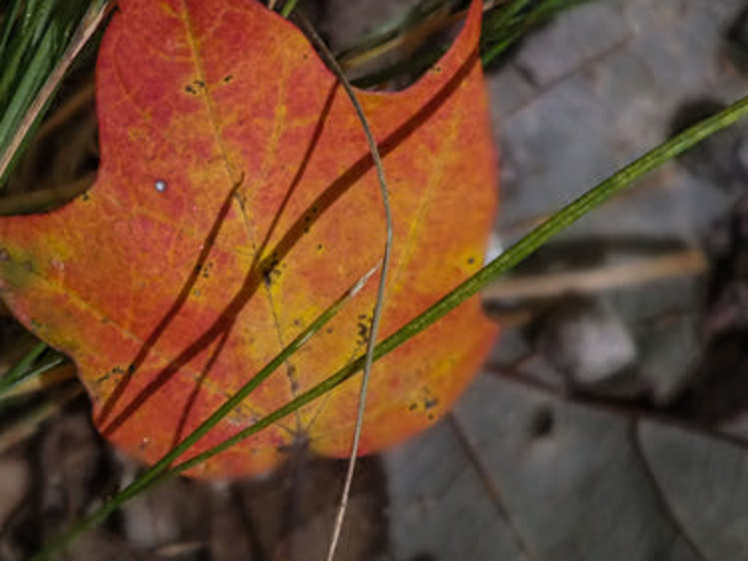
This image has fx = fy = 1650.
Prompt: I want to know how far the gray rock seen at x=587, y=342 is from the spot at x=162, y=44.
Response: about 0.068 m

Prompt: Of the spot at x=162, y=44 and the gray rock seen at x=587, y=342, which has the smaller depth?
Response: the spot at x=162, y=44

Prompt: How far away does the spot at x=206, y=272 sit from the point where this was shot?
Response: about 0.176 m

